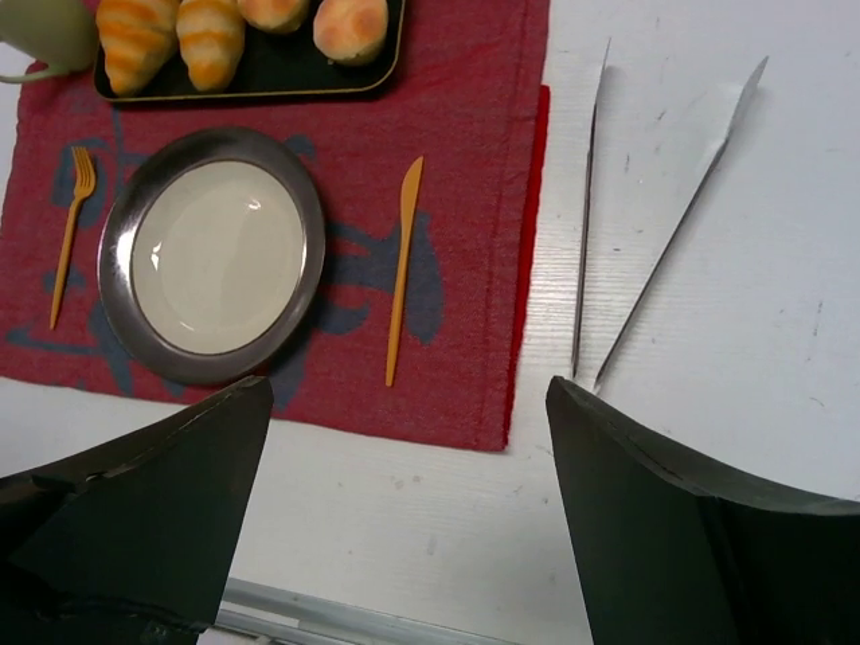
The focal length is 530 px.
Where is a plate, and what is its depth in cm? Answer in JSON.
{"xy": [212, 245], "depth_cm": 46.9}
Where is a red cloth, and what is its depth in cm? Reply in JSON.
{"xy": [458, 106], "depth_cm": 43.2}
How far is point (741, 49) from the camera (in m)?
0.393
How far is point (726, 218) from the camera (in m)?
0.383
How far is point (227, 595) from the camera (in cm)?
44.6
